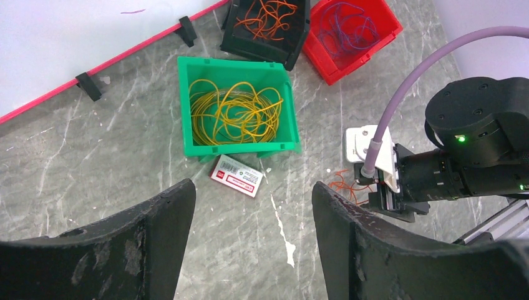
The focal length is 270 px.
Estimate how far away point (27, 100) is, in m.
0.30
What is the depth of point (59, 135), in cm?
32.5
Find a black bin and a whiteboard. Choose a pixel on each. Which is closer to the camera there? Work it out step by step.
Black bin: pixel (265, 29), depth: about 45.7 cm
Whiteboard: pixel (67, 37), depth: about 29.8 cm
Comparison: 29.8 < 45.7
Closer: whiteboard
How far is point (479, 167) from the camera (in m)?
0.24
